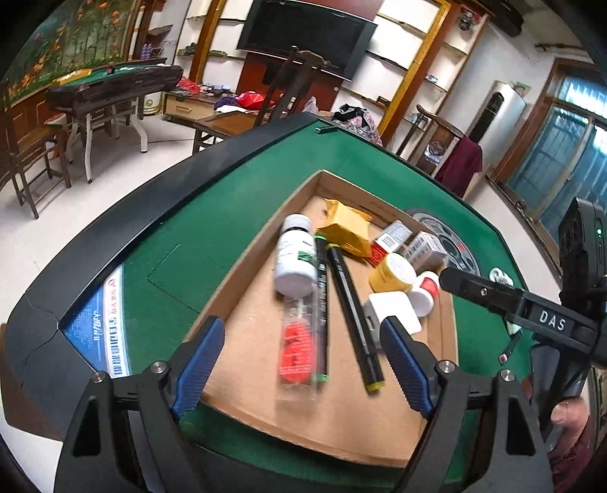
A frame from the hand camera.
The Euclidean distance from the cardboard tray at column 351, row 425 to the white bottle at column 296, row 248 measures 6 inches.
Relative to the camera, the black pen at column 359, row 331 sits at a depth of 7 inches.
